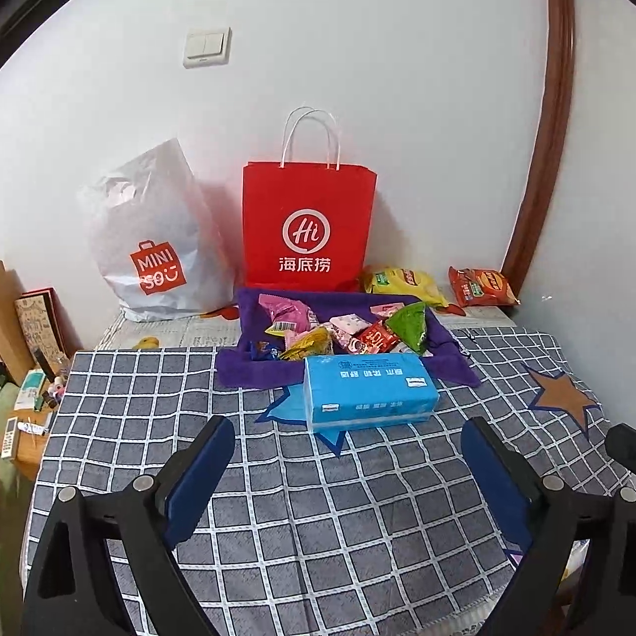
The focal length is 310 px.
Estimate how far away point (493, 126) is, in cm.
53.2
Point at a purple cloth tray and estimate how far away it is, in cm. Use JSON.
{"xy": [254, 368], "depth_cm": 38.8}
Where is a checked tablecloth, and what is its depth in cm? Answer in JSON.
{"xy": [334, 497], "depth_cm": 28.2}
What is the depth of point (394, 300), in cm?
60.5
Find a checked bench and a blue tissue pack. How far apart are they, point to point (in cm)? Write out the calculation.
Checked bench: at (304, 487), depth ≈ 28.8 cm
Blue tissue pack: at (371, 391), depth ≈ 34.7 cm
Difference in the image plane ≈ 11.9 cm
Depth difference = 34.7 − 28.8 = 5.9 cm
Total distance = √(difference in the image plane² + depth difference²) = √(11.9² + 5.9²) = 13.3 cm
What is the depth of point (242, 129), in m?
0.453
